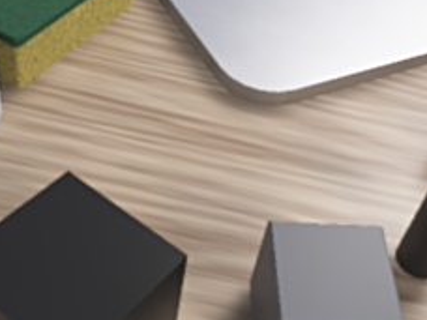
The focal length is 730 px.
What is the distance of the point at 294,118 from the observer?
15.44 inches

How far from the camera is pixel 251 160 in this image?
368 mm

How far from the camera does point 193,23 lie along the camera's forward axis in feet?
1.369

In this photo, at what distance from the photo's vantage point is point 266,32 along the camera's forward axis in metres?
0.434

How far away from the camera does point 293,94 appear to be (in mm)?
394
